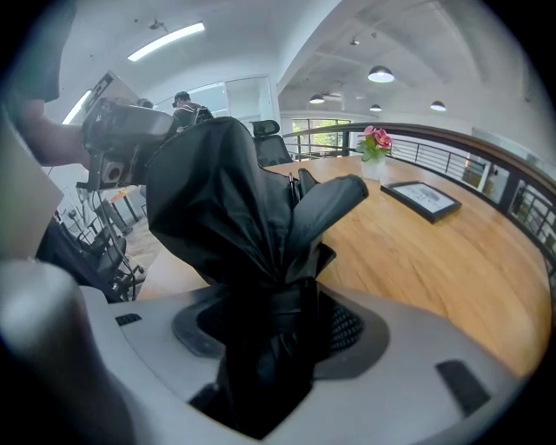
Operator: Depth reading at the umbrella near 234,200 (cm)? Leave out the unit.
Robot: 8.7
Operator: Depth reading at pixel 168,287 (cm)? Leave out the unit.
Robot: 12.9
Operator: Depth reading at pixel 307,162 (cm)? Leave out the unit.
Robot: 59.0
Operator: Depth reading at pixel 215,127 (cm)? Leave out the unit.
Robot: 7.0
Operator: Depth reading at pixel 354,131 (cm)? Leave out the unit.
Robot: 90.9
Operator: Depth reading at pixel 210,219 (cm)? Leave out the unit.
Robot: 8.4
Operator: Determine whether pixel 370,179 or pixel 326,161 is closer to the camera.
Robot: pixel 370,179
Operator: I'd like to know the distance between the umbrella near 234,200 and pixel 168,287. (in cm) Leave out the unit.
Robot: 15.9
